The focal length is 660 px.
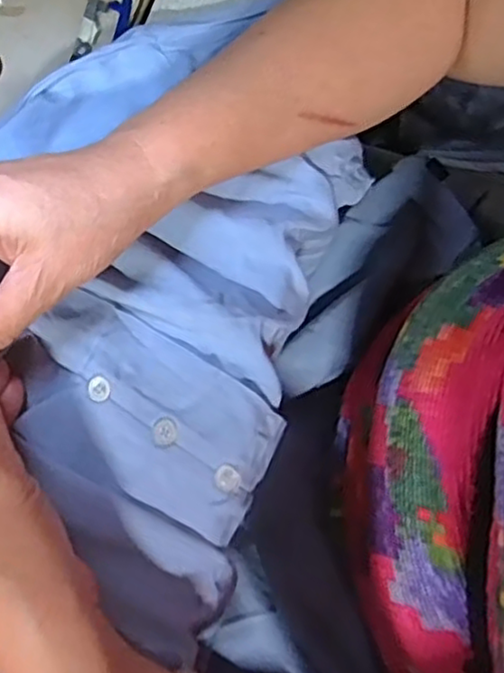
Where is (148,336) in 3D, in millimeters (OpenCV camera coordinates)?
(-50, -2, 319)

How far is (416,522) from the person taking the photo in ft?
1.20

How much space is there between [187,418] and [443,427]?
0.423ft

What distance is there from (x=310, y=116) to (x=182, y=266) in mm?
94

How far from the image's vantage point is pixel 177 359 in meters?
0.32

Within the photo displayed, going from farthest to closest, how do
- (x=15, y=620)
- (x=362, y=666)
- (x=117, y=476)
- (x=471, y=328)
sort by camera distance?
(x=362, y=666) > (x=471, y=328) > (x=117, y=476) > (x=15, y=620)

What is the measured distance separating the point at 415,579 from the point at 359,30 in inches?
10.26

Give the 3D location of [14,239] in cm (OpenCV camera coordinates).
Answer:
(-9.3, -3.7, 24.7)

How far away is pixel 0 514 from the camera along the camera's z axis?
0.24 metres

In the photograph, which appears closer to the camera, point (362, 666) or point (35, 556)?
point (35, 556)

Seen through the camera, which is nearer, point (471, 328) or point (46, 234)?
point (46, 234)

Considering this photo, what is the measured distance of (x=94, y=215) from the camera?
260mm

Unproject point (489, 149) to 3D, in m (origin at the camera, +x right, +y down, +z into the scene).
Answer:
(0.218, -0.179, 0.638)

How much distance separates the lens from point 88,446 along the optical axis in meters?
0.31

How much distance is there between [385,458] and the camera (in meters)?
0.39

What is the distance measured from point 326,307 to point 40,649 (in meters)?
0.30

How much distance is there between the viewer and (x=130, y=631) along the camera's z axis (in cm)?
31.1

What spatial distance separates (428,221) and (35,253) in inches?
12.41

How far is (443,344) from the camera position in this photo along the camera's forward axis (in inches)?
14.80

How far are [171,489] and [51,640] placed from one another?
0.08 metres

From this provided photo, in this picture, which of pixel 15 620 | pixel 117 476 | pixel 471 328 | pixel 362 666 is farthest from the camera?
pixel 362 666

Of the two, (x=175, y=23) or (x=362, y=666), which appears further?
(x=362, y=666)

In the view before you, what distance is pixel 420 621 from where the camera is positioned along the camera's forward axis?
374 millimetres
